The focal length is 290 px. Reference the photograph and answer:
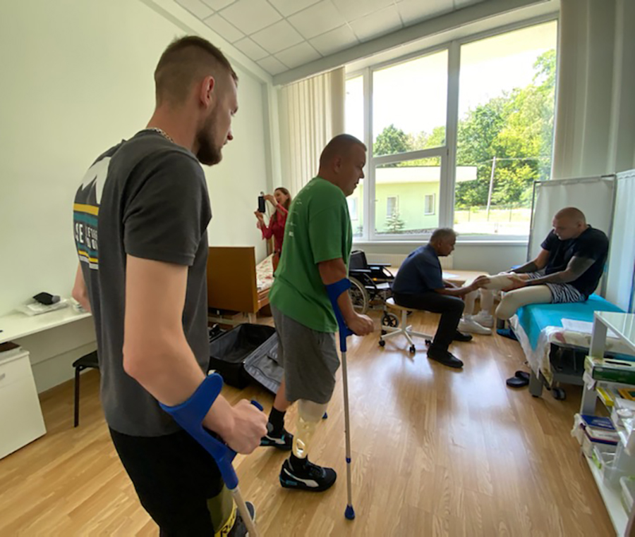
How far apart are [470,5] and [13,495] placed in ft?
17.7

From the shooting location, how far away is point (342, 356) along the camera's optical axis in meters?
1.25

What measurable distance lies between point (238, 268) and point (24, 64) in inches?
78.5

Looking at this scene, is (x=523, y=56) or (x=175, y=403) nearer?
(x=175, y=403)

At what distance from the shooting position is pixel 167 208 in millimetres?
424

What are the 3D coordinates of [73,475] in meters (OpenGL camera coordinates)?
(-1.22, -1.04, -1.46)

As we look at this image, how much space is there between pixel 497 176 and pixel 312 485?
4011 millimetres

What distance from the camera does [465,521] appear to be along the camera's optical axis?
3.89 feet

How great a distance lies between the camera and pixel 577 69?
119 inches

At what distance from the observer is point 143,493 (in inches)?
23.8

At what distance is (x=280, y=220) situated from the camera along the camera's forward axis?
3385 mm

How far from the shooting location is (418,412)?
1838 mm

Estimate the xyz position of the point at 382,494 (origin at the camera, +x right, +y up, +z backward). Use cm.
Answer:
(29, -101, -131)

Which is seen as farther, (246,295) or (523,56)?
(523,56)

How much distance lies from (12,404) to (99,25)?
2.89 metres

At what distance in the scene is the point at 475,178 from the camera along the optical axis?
3877 mm

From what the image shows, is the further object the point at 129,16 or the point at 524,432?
the point at 129,16

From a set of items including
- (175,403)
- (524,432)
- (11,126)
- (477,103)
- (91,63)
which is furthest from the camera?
(477,103)

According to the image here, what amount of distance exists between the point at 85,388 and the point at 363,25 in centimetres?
460

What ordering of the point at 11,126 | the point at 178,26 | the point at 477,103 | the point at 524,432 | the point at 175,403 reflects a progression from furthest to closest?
the point at 477,103
the point at 178,26
the point at 11,126
the point at 524,432
the point at 175,403

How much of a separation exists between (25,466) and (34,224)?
5.06 feet

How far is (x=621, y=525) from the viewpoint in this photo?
1088 mm

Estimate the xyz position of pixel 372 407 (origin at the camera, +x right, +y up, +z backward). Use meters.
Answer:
(0.36, -0.91, -1.90)
